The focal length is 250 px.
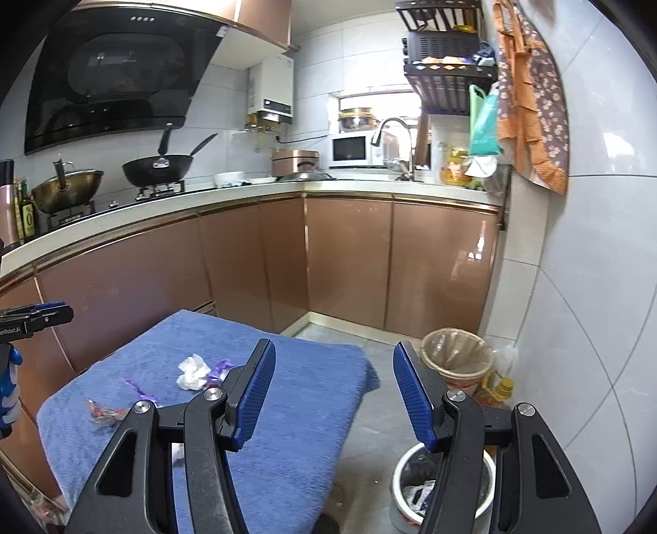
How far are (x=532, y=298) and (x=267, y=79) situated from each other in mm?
1858

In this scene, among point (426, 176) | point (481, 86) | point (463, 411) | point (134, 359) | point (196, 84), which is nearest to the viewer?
point (463, 411)

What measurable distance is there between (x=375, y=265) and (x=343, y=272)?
0.581ft

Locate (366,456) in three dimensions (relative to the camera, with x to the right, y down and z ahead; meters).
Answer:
(0.108, 0.590, 0.692)

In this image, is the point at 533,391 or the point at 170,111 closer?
the point at 533,391

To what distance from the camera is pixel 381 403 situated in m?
0.919

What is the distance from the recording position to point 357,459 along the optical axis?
68.4 centimetres

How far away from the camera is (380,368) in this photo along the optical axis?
111.7 cm

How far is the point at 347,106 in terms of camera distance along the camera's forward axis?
1.532 m

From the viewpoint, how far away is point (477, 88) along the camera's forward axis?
2.029ft

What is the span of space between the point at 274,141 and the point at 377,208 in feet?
3.660

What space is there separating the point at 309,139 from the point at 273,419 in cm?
179.7

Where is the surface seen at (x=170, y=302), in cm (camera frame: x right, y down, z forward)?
(-52.1, 7.0, 68.4)

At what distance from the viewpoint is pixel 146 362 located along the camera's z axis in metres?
0.455

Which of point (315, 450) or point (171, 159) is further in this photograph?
point (171, 159)

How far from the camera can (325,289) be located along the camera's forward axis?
134.4 centimetres

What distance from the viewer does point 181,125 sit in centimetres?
95.7

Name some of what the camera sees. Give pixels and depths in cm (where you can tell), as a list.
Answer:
- tan lined bin (456, 362): 86.4 cm
- white trash bin (419, 471): 48.4 cm
- tissue (192, 372): 40.4 cm
- tiled wall (596, 329)
- oil bottle (499, 394): 52.2 cm
